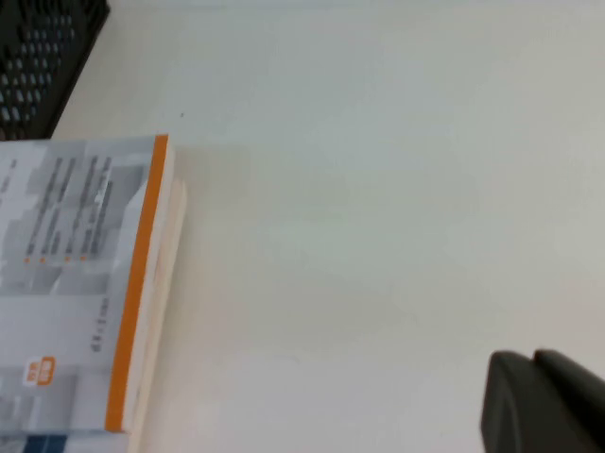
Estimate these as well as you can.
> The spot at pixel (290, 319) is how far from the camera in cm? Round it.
Its depth is about 35cm.
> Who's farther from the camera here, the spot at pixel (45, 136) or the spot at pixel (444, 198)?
The spot at pixel (45, 136) is deeper.
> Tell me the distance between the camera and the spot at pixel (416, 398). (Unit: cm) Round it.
Depth: 31cm.
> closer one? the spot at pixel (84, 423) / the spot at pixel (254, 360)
The spot at pixel (84, 423), it seems.
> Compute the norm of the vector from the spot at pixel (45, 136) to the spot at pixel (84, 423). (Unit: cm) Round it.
Just about 28cm.
